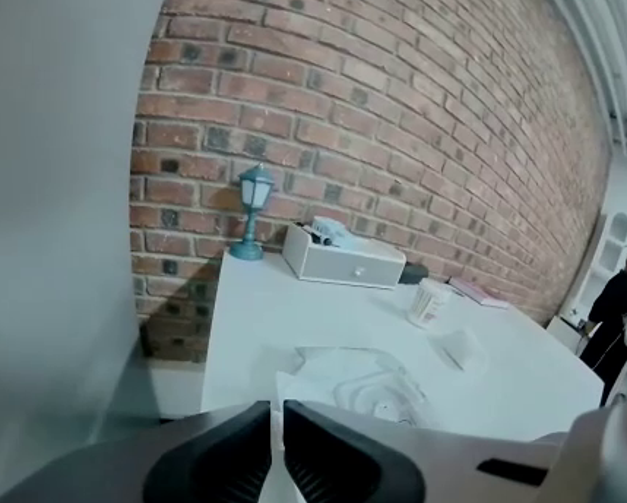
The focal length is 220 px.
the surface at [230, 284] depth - 324 millimeters
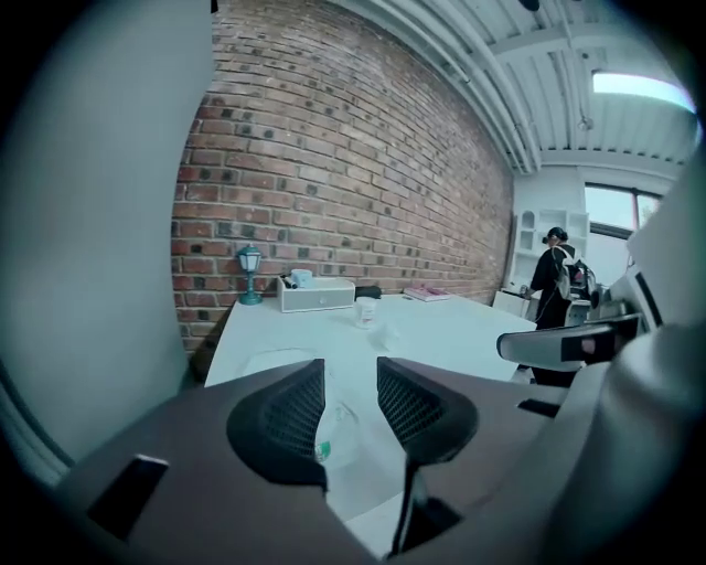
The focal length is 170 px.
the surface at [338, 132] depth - 535 millimeters
